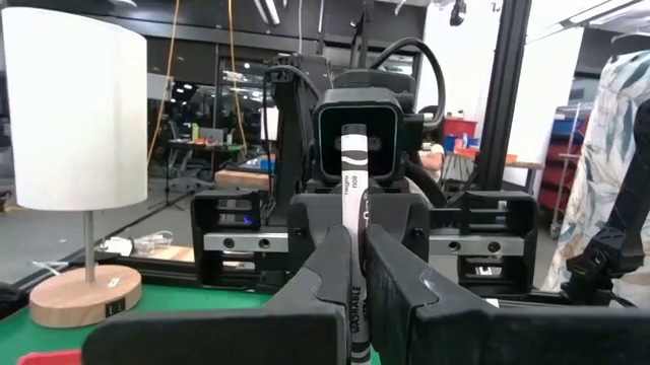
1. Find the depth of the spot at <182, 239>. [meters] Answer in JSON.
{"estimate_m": 2.654}
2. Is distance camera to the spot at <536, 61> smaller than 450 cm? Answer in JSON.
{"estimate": true}
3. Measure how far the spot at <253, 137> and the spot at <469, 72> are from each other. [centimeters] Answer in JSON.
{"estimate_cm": 247.5}
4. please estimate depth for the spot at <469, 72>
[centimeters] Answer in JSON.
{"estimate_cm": 359.4}
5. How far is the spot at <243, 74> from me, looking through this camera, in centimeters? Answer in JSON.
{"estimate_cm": 351.5}
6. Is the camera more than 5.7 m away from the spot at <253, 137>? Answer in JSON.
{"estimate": false}
